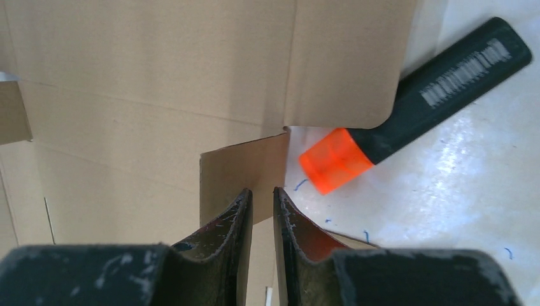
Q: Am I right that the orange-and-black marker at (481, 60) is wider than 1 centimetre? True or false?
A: true
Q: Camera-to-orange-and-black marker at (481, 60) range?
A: 11.0 centimetres from the camera.
